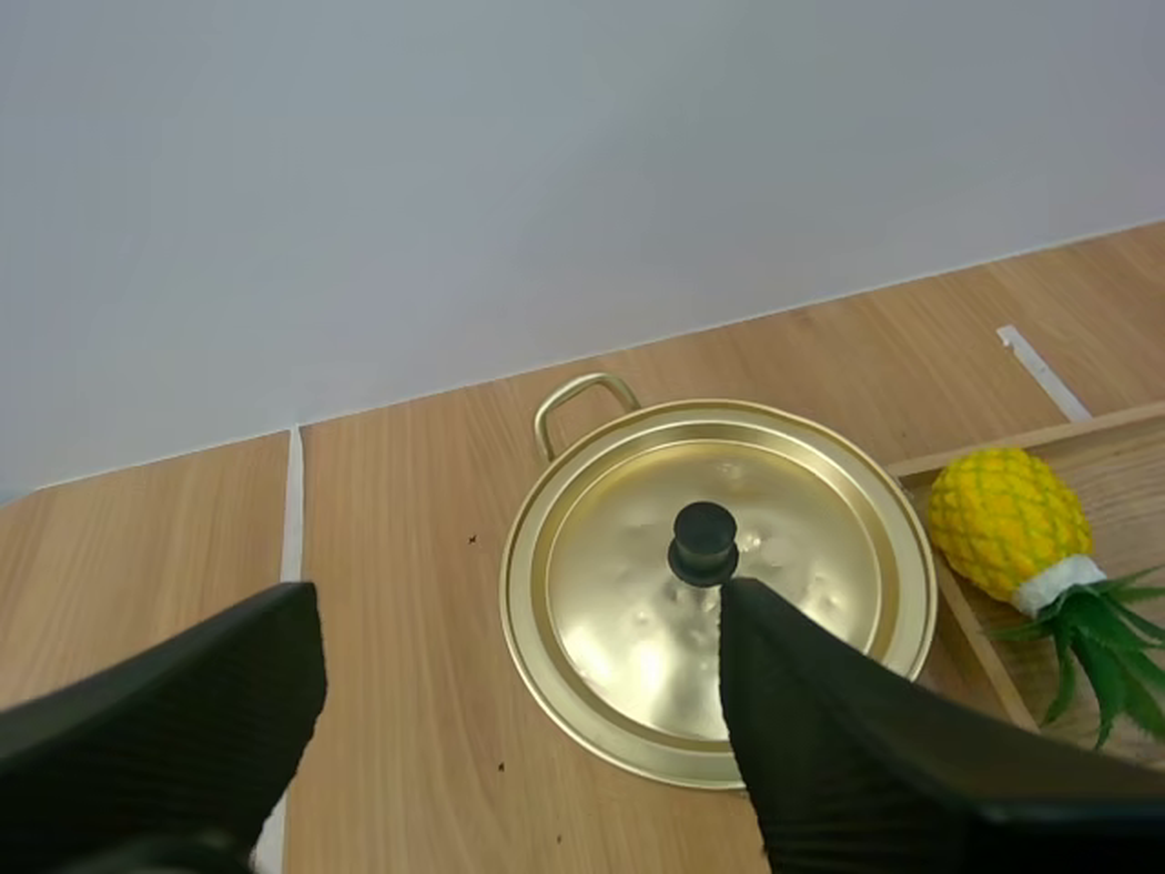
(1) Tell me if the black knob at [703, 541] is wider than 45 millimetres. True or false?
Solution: false
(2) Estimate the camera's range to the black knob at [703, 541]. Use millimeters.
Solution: Around 260 millimetres.
